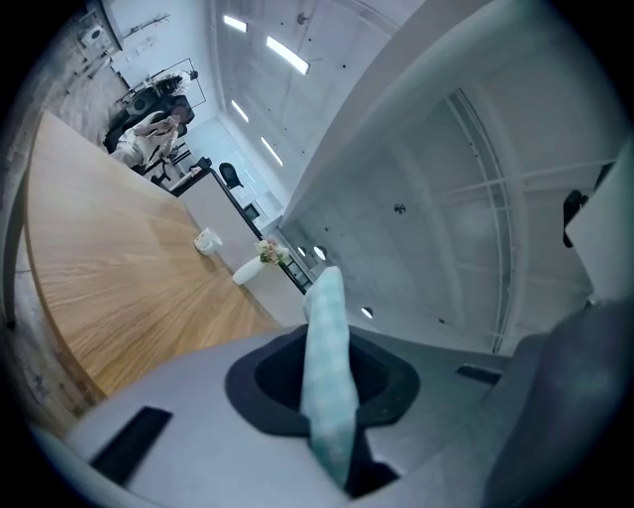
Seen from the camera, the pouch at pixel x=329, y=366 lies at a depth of 8 centimetres.
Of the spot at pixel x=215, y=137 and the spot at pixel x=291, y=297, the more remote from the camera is the spot at pixel x=215, y=137.
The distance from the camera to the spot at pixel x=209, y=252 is 56 centimetres.
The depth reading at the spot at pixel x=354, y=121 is 105 centimetres.
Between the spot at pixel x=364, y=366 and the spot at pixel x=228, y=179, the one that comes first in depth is the spot at pixel x=364, y=366.
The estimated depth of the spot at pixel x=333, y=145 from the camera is 144 centimetres.
